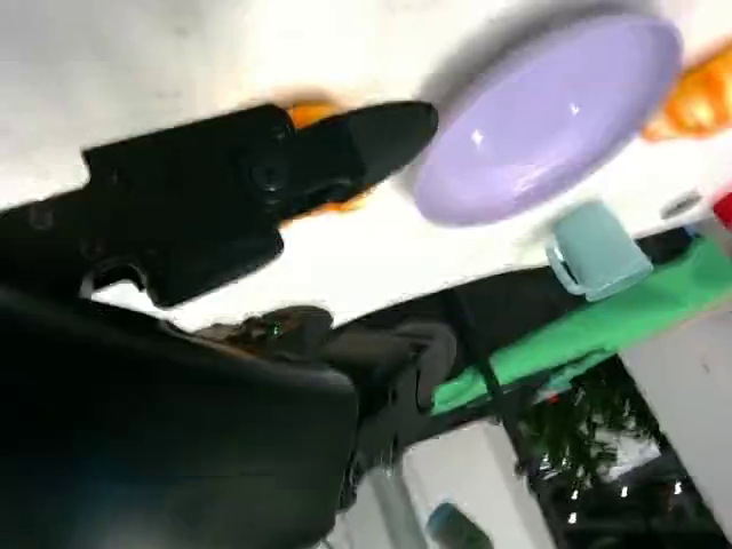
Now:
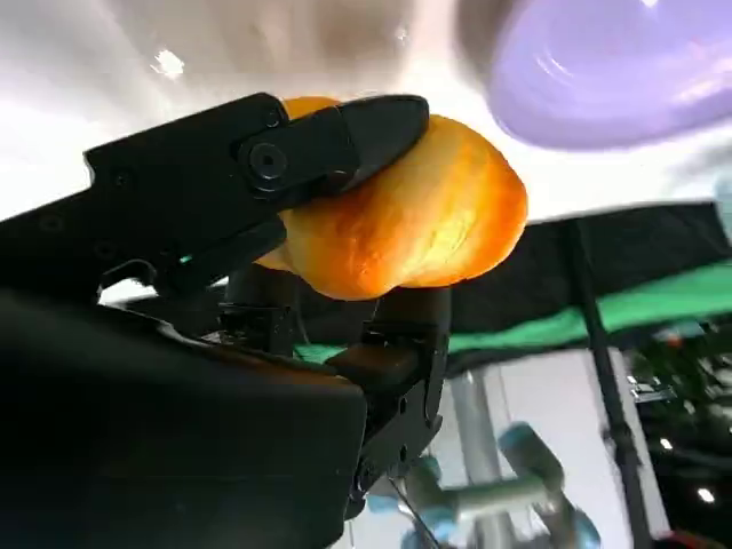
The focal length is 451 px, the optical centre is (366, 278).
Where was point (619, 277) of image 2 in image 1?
[501, 337]
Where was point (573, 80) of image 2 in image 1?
[455, 180]
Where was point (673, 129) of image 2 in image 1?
[514, 207]
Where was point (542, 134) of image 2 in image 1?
[443, 211]
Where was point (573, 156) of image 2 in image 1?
[458, 232]
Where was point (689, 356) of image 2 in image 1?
[569, 423]
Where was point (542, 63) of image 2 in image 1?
[439, 170]
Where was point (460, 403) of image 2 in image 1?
[383, 500]
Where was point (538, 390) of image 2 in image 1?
[451, 477]
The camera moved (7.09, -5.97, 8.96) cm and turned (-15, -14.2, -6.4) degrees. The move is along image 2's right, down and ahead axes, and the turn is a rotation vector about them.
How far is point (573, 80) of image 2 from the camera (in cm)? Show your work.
Same point in image 1: (455, 180)
Lens distortion: small
Without the rotation = (455, 180) rotated by (15, 14.2, 6.4) degrees = (617, 49)
Disparity in x = 617 - 573 = 44 px
Pixels from centre = 617 - 366 = 251 px
Depth = (focal length * move right - pixels from centre * move ahead) / disparity = (451 * 7.09 - 251 * 8.96) / 44 = (3197.59 - 2248.96) / 44 = 948.63 / 44 = 21.6 cm
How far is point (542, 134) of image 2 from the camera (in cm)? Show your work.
Same point in image 1: (443, 211)
Lens distortion: small
Without the rotation = (443, 211) rotated by (15, 14.2, 6.4) degrees = (594, 88)
Disparity in x = 594 - 542 = 52 px
Pixels from centre = 594 - 366 = 228 px
Depth = (focal length * move right - pixels from centre * move ahead) / disparity = (451 * 7.09 - 228 * 8.96) / 52 = (3197.59 - 2042.88) / 52 = 1154.71 / 52 = 22.2 cm
